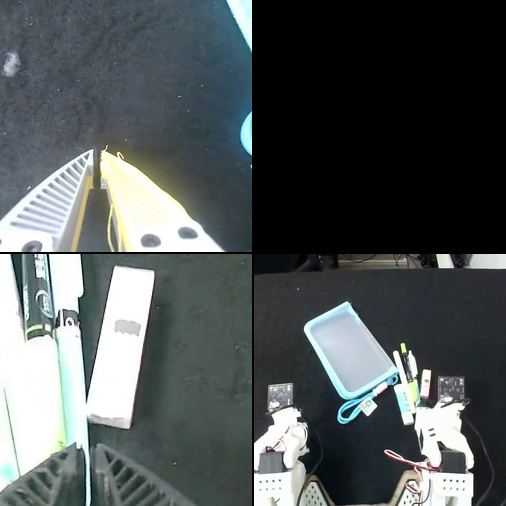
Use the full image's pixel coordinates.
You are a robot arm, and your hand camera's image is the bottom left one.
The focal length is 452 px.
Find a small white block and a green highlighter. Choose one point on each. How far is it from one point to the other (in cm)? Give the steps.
Small white block: pixel (122, 344), depth ≈ 16.9 cm
Green highlighter: pixel (34, 254), depth ≈ 17.8 cm
Difference in the image plane ≈ 5.0 cm
Depth difference = 17.8 - 16.9 = 0.9 cm
Distance = √(difference in the image plane² + depth difference²) = √(5.0² + 0.9²) = 5.1 cm
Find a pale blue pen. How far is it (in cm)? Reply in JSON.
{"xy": [64, 295], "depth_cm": 17.6}
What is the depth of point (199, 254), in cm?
19.0
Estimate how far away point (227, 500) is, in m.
0.161
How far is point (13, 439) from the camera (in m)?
0.163
